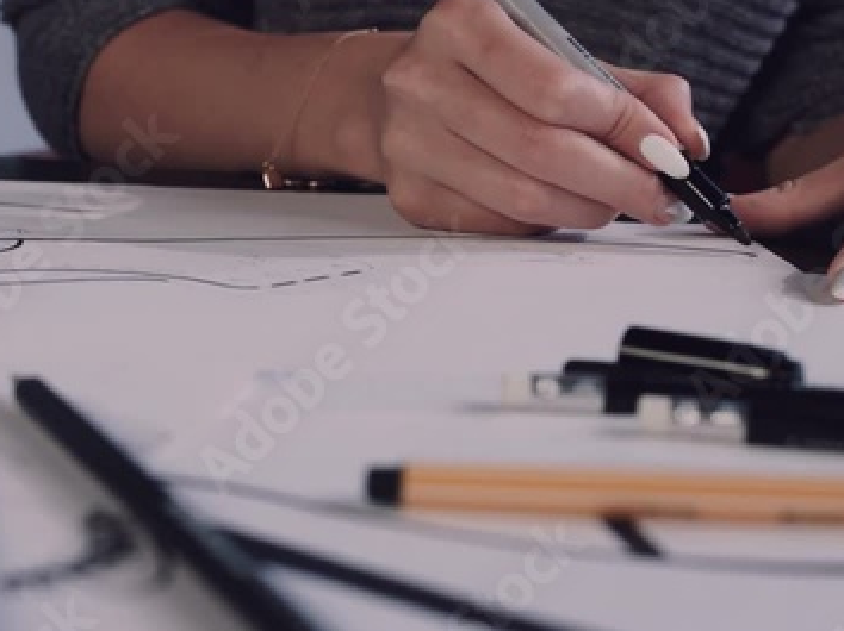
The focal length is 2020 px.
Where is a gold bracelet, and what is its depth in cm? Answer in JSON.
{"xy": [294, 122], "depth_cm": 68.0}
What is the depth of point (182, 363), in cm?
47.6
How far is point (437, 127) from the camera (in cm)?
60.6
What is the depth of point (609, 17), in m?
0.788
